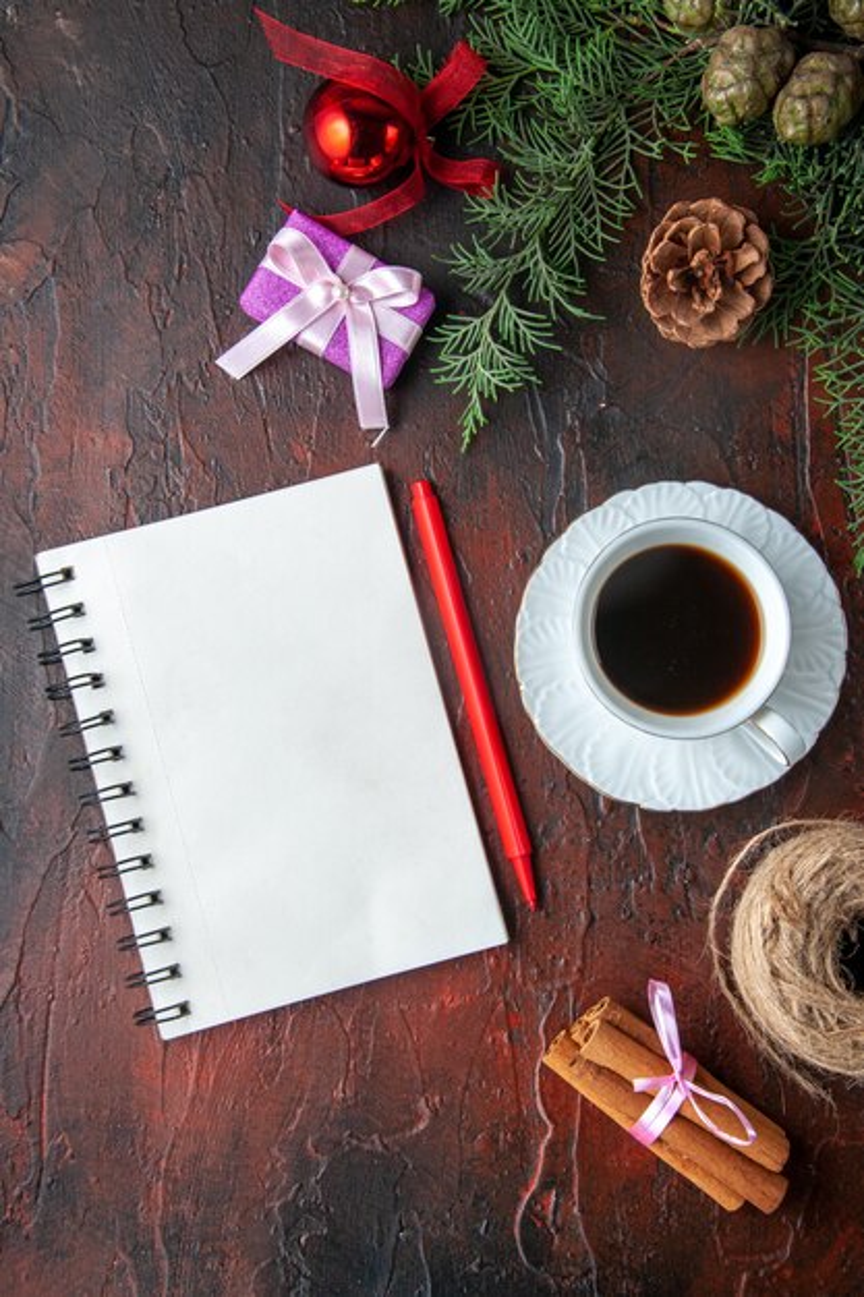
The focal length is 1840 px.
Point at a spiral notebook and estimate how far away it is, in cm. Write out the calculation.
Pixel: (264, 753)
Edges: (206, 512), (322, 993)
Size in the image = √((322 − 206)² + (993 − 512)²) = 495 px
Physical size ≈ 16.0 cm
Distance from the camera = focal length × physical size ÷ size in the image = 1840 × 16.0 ÷ 495 = 59.5 cm
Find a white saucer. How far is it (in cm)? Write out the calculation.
Pixel: (620, 740)
Edges: (541, 736), (823, 566)
Size in the image = √((823 − 541)² + (736 − 566)²) = 329 px
Physical size ≈ 10.3 cm
Distance from the camera = focal length × physical size ÷ size in the image = 1840 × 10.3 ÷ 329 = 57.6 cm
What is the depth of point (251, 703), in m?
0.595
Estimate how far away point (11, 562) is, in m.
0.602
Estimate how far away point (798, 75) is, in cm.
53.8
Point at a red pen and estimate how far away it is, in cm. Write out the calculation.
Pixel: (473, 684)
Edges: (419, 481), (535, 908)
Size in the image = √((535 − 419)² + (908 − 481)²) = 442 px
Physical size ≈ 14.2 cm
Distance from the camera = focal length × physical size ÷ size in the image = 1840 × 14.2 ÷ 442 = 59.1 cm
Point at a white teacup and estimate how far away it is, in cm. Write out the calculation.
Pixel: (753, 680)
Edges: (622, 533), (790, 763)
Size in the image = √((790 − 622)² + (763 − 533)²) = 285 px
Physical size ≈ 8.7 cm
Distance from the camera = focal length × physical size ÷ size in the image = 1840 × 8.7 ÷ 285 = 56.2 cm
